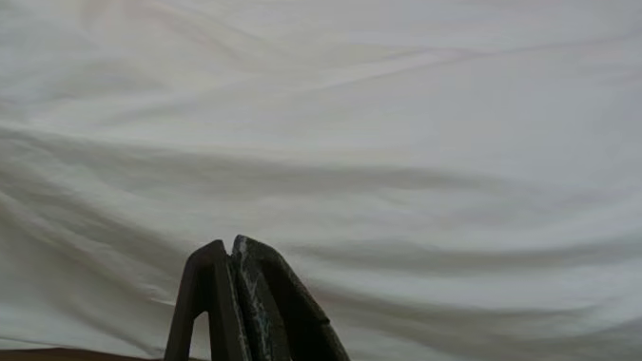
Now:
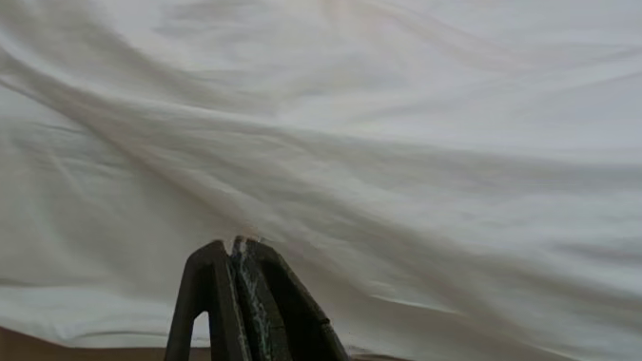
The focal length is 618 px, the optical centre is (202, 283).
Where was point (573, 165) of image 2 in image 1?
[302, 168]
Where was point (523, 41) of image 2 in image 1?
[316, 42]
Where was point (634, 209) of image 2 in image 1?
[365, 211]
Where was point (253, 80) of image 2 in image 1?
[5, 84]
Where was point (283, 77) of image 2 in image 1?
[34, 81]
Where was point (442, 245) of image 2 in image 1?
[186, 248]
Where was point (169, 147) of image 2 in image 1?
out of view
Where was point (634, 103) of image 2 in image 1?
[378, 104]
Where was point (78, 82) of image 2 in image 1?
out of view
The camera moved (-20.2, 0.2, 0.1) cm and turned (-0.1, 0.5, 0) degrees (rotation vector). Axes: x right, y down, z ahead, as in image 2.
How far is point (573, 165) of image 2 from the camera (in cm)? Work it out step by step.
Match in image 1: (302, 168)
Lens distortion: small
Without the rotation = (302, 168) rotated by (0.1, -0.5, 0) degrees = (297, 167)
Parallax in x = 297 - 573 = -276 px
Pixels from centre = 297 - 202 = 95 px
Depth = (focal length * move right - pixels from centre * move ahead) / parallax = (618 * (-20.2) - 95 * 0.1) / (-276) = (-12483.6 - 9.5) / (-276) = -12493.1 / (-276) = 45.3 cm
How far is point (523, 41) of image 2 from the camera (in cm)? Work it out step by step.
Match in image 1: (316, 42)
Lens distortion: small
Without the rotation = (316, 42) rotated by (0.1, -0.5, 0) degrees = (311, 41)
Parallax in x = 311 - 523 = -212 px
Pixels from centre = 311 - 202 = 109 px
Depth = (focal length * move right - pixels from centre * move ahead) / parallax = (618 * (-20.2) - 109 * 0.1) / (-212) = (-12483.6 - 10.9) / (-212) = -12494.5 / (-212) = 58.9 cm
